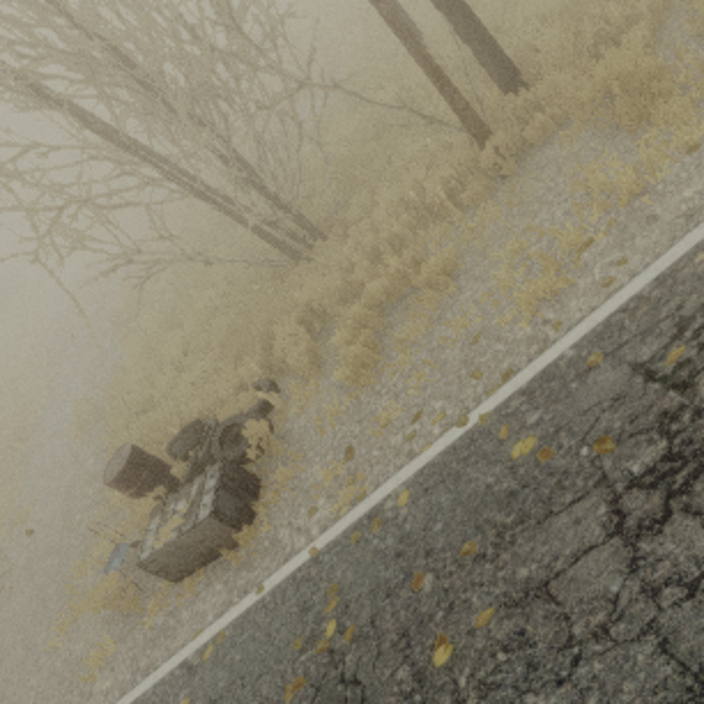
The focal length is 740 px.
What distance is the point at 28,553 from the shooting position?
13308mm

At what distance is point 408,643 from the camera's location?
4.66 m

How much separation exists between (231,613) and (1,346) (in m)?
24.1

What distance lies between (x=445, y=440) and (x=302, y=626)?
1.85 m

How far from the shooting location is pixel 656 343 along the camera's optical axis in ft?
15.4

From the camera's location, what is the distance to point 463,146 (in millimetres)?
9119

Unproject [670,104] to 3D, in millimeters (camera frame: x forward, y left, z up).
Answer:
(6235, -2706, 2049)

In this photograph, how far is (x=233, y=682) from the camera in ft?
19.3

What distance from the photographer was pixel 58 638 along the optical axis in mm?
9442

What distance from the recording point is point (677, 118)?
628cm

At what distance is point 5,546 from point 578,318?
42.4 feet

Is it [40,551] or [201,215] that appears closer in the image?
[40,551]

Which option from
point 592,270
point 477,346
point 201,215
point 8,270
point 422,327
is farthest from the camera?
point 8,270

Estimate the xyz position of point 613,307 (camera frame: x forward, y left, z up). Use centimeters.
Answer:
(528, -192, 31)

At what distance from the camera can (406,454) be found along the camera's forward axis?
6299 millimetres

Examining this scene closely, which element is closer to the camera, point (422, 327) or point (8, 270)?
point (422, 327)

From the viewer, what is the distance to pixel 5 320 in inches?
1213

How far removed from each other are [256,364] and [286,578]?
12.8 feet

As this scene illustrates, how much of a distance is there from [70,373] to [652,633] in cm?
1802

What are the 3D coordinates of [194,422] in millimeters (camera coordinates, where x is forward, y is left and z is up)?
(9576, 1957, -948)

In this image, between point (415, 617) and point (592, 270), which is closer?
point (415, 617)

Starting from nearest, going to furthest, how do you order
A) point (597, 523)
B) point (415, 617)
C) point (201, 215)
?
point (597, 523), point (415, 617), point (201, 215)

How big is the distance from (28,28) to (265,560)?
266 inches
